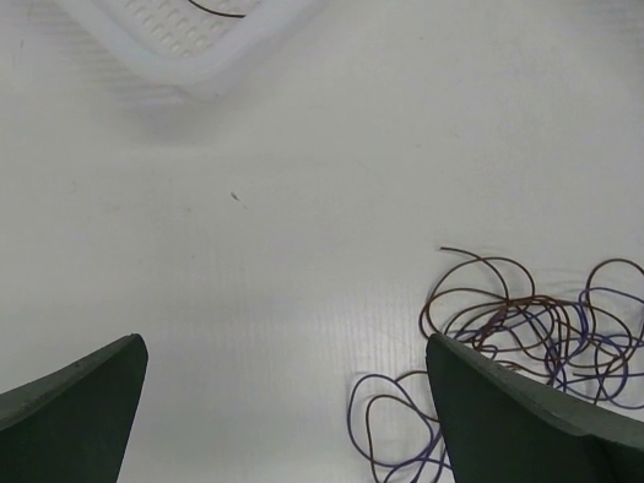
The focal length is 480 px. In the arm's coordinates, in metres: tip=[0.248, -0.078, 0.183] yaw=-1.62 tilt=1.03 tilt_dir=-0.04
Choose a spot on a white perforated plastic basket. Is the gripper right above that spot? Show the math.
White perforated plastic basket: pixel (149, 22)
Spot straight below the gripper: (273, 359)
Error right in the image: about -0.090 m
Error up in the image: about 0.244 m
Image right, in the arm's axes = (cos(yaw), sin(yaw)) = (cos(-1.62), sin(-1.62)) = (-0.049, -0.999)
Image up, in the arm's axes = (-sin(yaw), cos(yaw)) = (0.999, -0.049)
Move = error right * image right + error up * image up = -0.090 * (-0.049, -0.999) + 0.244 * (0.999, -0.049) = (0.248, 0.078) m
Target = tip + move = (0.248, -0.078) + (0.248, 0.078) = (0.496, 0.000) m
Length of the move = sqrt(0.248^2 + 0.078^2) = 0.260 m
Lined up (within 0.02 m)? 0.260 >= 0.02, so no
